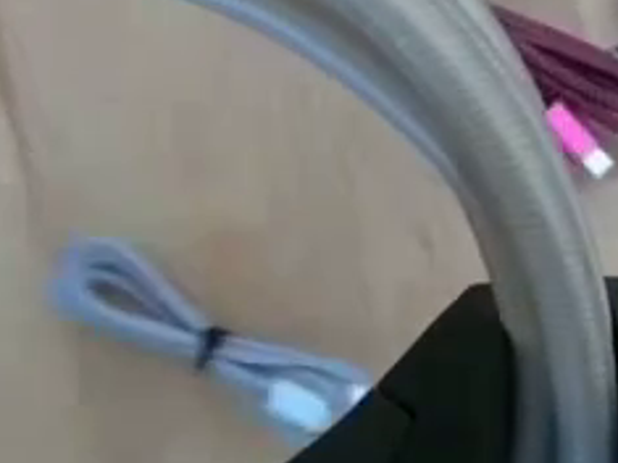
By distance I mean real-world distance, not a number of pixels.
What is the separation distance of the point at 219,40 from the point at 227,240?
68mm

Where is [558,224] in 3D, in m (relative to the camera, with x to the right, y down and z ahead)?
(0.024, -0.001, 0.080)

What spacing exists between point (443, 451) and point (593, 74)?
206 mm

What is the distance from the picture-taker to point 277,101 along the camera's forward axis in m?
0.291

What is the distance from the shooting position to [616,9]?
0.889 ft

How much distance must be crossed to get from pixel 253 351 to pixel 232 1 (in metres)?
0.200

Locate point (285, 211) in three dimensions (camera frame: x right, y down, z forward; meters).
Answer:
(-0.007, -0.007, 0.288)

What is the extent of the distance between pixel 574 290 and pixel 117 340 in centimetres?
23.3

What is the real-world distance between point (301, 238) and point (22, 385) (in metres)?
0.102

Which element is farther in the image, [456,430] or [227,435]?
[227,435]

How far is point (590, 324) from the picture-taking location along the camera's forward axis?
83 mm

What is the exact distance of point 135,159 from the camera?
0.299 metres

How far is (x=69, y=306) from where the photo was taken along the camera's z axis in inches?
11.51

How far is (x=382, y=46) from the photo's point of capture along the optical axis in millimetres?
78

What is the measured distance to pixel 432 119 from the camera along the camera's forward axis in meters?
0.080

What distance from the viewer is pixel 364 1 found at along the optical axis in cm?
7.5

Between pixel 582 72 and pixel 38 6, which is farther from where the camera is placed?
pixel 38 6

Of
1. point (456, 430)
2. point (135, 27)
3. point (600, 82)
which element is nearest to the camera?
point (456, 430)

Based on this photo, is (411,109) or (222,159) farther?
(222,159)

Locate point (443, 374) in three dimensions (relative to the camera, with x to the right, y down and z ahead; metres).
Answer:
(0.012, 0.013, 0.077)

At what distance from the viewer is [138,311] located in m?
0.288

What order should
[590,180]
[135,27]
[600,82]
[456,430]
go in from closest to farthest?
[456,430], [600,82], [590,180], [135,27]

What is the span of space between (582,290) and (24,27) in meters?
0.270
